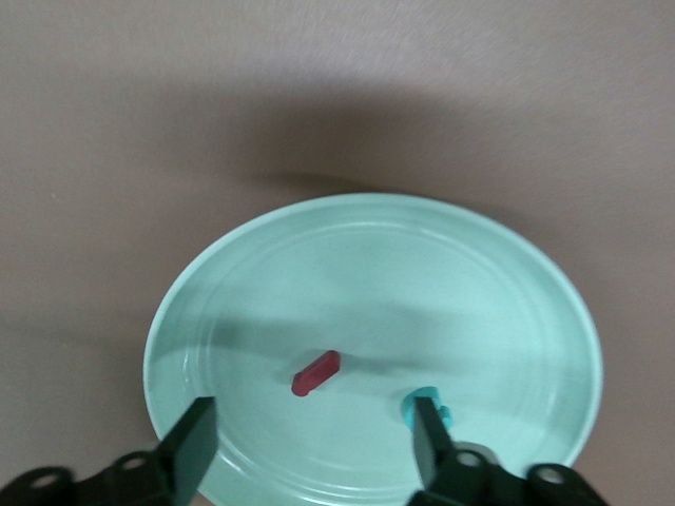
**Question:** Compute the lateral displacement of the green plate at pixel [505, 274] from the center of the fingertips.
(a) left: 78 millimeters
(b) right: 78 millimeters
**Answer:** (b) right: 78 millimeters

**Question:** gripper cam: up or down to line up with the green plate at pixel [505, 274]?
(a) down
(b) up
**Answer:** (b) up

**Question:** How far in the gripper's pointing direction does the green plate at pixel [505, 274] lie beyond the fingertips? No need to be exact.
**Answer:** 7 millimeters

